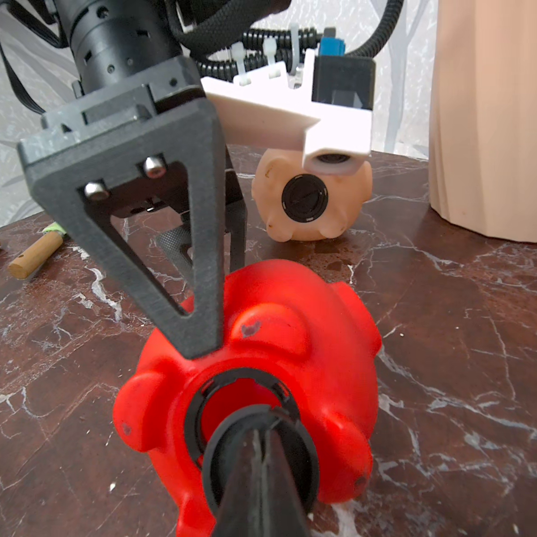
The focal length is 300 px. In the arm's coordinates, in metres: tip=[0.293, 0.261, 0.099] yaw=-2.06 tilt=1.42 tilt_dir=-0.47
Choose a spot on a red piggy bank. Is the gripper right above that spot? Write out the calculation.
Red piggy bank: pixel (301, 325)
Spot straight below the gripper: (259, 442)
Offset right in the image: about 0.018 m
Offset up in the image: about 0.029 m
Image right, in the arm's axes = (cos(yaw), sin(yaw)) = (cos(-2.06), sin(-2.06)) = (-0.470, -0.883)
Image up, in the arm's axes = (-sin(yaw), cos(yaw)) = (0.883, -0.470)
Move = offset right * image right + offset up * image up = 0.018 * (-0.470, -0.883) + 0.029 * (0.883, -0.470) = (0.017, -0.030) m
Target = tip + move = (0.293, 0.261) + (0.017, -0.030) = (0.310, 0.231) m
Length of the move = sqrt(0.017^2 + (-0.030)^2) = 0.034 m
Lined up (within 0.02 m)? 0.034 >= 0.02, so no
